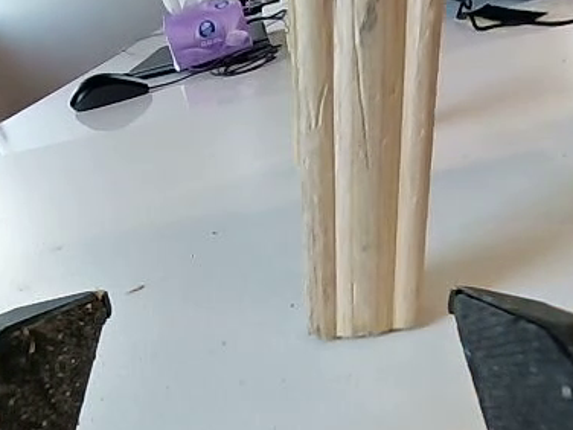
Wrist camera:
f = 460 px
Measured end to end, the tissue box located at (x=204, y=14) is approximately 4.7 inches.
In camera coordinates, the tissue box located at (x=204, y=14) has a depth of 26.0 inches.
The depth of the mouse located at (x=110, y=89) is 25.7 inches.
